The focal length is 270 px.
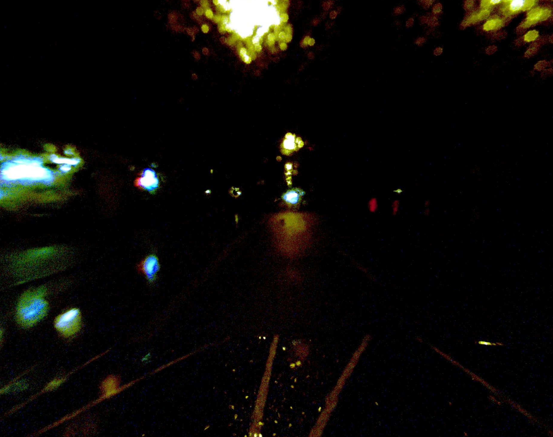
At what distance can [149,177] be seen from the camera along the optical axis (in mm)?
17554

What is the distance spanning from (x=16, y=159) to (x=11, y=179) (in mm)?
913

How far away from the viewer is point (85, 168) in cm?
1278

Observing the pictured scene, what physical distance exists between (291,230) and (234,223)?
639 centimetres

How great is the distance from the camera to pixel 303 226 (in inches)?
504

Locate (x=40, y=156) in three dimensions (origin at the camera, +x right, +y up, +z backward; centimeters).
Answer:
(-782, 205, -896)

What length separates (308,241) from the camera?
893cm

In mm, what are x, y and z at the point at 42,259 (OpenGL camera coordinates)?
(-6274, -1089, -7456)

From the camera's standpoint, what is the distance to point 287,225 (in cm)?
1368

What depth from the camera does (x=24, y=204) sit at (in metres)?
10.2

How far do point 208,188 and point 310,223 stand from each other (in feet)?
87.4

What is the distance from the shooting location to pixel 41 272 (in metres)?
6.38

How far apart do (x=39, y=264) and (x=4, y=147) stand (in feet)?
14.2

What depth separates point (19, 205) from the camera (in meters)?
10.2

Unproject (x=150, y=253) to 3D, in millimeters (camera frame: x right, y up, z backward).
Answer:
(-4216, -1161, -9336)

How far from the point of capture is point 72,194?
40.0 ft

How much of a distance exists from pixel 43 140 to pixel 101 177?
5368 millimetres

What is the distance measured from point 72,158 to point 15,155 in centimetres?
147
